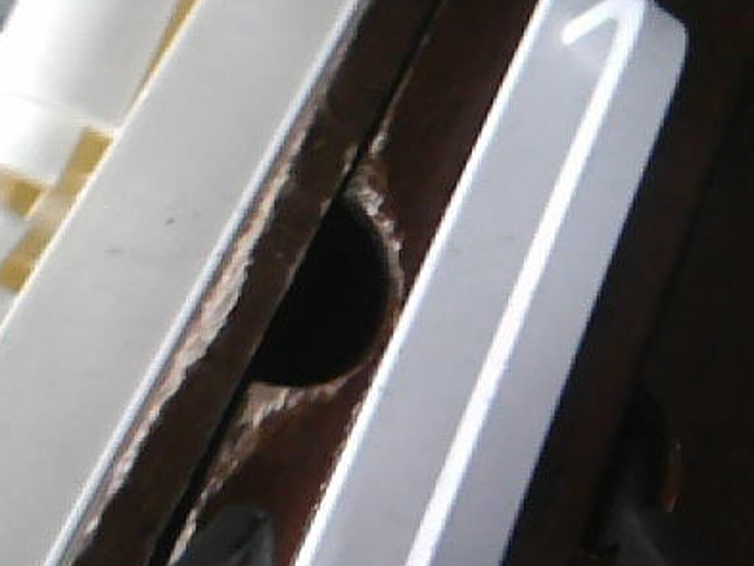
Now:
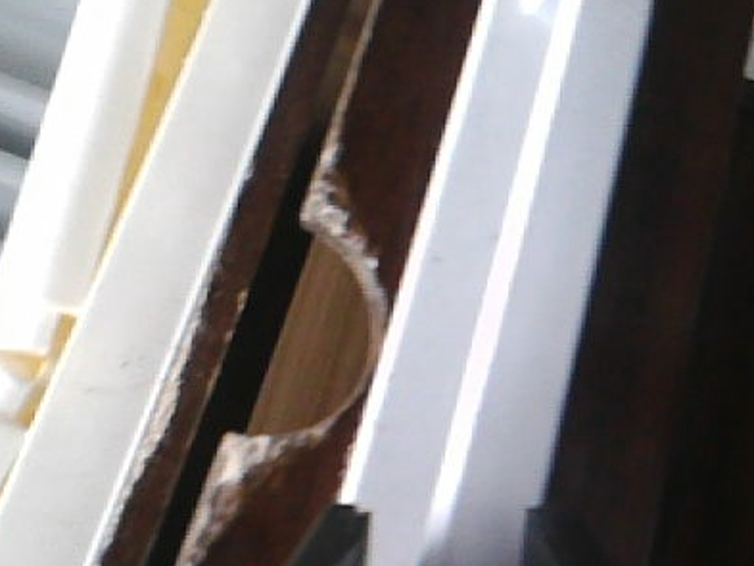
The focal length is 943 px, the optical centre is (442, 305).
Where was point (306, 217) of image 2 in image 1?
moved
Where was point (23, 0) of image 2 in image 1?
out of view
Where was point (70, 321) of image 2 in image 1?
[98, 143]
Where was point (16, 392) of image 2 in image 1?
[1, 234]
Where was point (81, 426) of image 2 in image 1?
[96, 301]
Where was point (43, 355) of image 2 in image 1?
[46, 186]
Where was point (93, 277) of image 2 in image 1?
[136, 84]
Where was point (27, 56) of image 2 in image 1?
out of view
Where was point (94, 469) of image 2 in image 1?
[108, 366]
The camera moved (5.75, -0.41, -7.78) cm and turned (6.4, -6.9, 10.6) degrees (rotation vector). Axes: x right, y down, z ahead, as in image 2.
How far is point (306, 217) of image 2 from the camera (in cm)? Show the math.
Same point in image 1: it moved, so can't triangulate
Estimated depth ≈ 16.3 cm
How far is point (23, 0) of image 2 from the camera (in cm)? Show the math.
Same point in image 1: out of view, so can't triangulate
Estimated depth ≈ 88.4 cm
